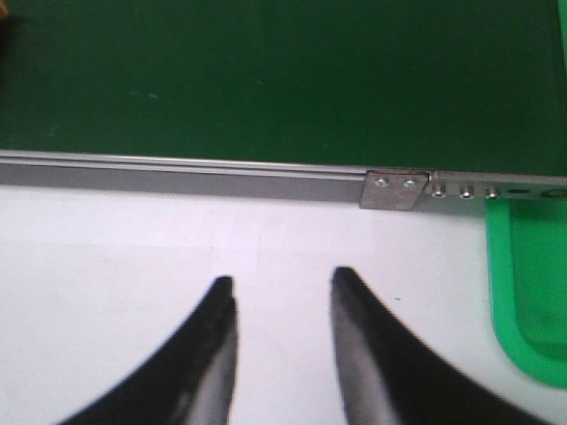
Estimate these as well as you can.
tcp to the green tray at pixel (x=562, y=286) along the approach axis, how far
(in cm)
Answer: Approx. 16.3cm.
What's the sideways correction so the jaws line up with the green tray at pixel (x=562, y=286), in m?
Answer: 0.167m to the right, more or less.
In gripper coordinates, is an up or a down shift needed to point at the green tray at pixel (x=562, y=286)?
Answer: Shift down.
